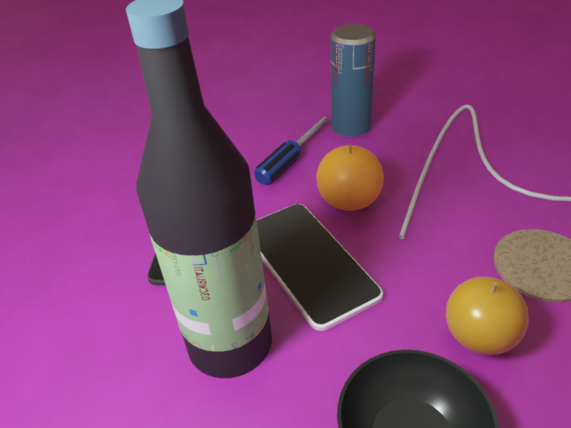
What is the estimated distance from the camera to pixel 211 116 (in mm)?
336

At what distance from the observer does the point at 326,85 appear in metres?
0.82

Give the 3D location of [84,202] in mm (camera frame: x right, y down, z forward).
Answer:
(-239, -14, 647)

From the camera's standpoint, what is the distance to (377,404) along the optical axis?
426 mm

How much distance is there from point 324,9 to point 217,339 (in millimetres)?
790

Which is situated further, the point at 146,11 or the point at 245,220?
the point at 245,220

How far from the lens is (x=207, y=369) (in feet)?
1.49

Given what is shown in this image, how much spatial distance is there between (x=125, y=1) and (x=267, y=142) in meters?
0.62

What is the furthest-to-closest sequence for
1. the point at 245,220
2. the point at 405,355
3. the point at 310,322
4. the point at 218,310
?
the point at 310,322
the point at 405,355
the point at 218,310
the point at 245,220

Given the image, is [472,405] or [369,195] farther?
[369,195]

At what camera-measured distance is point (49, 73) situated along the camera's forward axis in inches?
35.58

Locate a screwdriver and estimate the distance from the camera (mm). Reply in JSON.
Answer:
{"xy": [283, 157], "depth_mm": 651}

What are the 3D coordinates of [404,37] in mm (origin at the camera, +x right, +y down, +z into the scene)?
(201, -299, 922)

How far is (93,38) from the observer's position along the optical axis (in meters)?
1.00

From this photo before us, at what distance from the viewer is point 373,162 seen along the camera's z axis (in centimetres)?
57.2

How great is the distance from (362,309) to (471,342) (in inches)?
3.99

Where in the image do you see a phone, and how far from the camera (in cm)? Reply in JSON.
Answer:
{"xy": [315, 267], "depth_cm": 53.5}

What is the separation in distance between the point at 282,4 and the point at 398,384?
83.9cm

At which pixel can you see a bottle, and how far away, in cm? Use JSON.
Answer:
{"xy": [198, 204], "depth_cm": 33.4}

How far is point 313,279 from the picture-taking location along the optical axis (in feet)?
1.72
